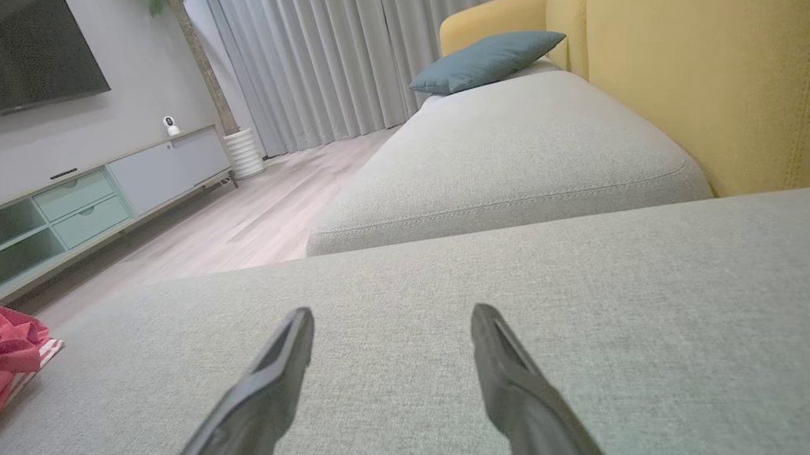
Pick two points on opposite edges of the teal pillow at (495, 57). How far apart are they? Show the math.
Physical size ≈ 53.1 cm
Edges: (421, 92), (551, 31)
Size in pixels = sqrt((551 - 421)^2 + (92 - 31)^2) = 144 px
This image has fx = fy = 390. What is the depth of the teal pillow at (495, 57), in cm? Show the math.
Distance from the camera = focal length * physical size / size in pixels = 390 * 53.1 / 144 = 143.8 cm
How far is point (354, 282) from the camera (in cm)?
31.6
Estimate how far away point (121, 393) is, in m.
0.271
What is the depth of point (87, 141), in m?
2.413
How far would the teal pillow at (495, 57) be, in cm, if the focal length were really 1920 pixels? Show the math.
Distance from the camera = focal length * physical size / size in pixels = 1920 * 53.1 / 144 = 708.0 cm
